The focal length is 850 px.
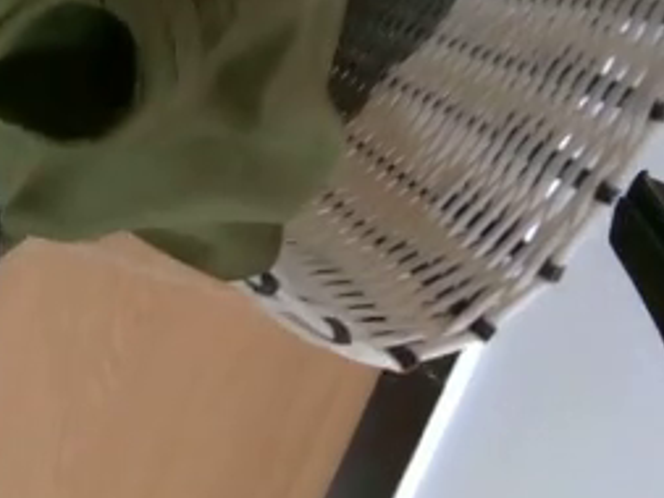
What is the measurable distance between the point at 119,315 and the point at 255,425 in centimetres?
21.4

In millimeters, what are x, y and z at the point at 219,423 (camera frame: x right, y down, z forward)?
(-110, 168, 809)

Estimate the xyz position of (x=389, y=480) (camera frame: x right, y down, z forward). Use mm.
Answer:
(56, 236, 873)

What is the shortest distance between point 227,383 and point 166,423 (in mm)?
70

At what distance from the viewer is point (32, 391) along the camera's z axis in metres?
0.649

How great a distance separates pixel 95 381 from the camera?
68.9cm

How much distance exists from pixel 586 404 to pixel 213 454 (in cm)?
34.2

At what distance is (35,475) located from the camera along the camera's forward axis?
0.669m

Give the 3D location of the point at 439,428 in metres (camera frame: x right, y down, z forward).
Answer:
(0.103, 0.178, 0.852)

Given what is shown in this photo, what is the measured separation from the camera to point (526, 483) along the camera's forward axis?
0.779 meters

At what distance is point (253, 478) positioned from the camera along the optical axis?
853 mm

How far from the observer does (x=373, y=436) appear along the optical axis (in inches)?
35.47

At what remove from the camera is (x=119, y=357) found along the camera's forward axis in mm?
699

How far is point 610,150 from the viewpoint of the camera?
1.017ft

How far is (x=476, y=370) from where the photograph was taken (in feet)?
2.744
